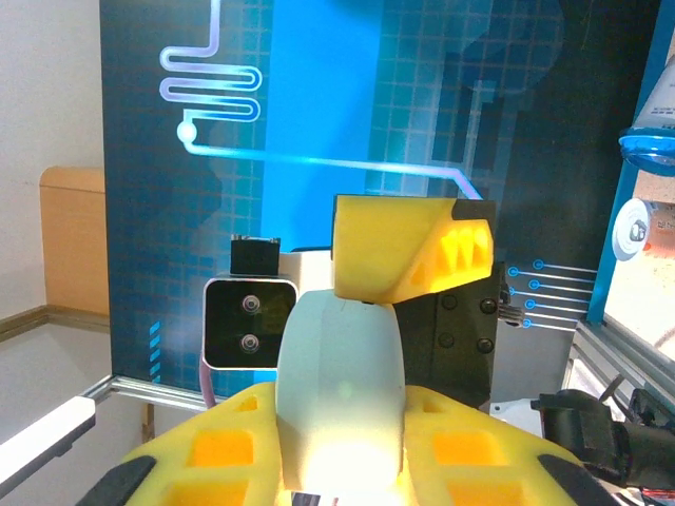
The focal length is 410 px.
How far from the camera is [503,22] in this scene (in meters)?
0.65

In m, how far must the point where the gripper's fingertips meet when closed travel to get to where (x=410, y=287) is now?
0.03

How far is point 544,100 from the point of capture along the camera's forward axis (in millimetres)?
660

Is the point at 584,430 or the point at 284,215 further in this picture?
the point at 284,215

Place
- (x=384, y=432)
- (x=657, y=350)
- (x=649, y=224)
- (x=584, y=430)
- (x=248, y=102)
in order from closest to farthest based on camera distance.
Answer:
(x=384, y=432) → (x=584, y=430) → (x=649, y=224) → (x=657, y=350) → (x=248, y=102)

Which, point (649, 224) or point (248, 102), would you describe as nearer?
point (649, 224)

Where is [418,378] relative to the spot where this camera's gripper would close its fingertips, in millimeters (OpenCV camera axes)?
(31, 15, 74)

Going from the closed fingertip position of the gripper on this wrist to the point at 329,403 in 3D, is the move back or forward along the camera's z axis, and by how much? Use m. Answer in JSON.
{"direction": "back", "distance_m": 0.018}

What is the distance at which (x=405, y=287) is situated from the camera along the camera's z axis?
103mm

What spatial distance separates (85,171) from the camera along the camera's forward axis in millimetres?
1909

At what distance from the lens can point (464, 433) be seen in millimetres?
69

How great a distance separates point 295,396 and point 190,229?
0.79 meters

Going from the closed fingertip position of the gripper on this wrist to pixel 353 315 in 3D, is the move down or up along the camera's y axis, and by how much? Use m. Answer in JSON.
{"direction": "up", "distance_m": 0.022}

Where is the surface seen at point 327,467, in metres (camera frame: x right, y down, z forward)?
(-0.002, 0.038, 0.073)

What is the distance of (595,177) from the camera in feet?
2.19

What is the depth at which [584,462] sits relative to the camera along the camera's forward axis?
40.1 cm

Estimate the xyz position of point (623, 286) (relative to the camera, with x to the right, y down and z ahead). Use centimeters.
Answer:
(41.0, 4.2, 58.9)

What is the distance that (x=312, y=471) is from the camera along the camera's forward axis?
0.197ft

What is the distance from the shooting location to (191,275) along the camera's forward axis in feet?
2.73

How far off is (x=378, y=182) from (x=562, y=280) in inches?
14.25

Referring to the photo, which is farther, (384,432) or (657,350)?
(657,350)

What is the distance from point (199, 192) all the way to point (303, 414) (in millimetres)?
779

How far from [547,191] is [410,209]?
672mm

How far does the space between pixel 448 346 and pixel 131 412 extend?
315.0cm

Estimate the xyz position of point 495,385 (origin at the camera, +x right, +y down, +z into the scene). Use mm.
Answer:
(301, 247, 791)

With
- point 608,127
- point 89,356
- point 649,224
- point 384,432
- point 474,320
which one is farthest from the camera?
point 89,356

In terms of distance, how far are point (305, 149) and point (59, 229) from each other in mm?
1720
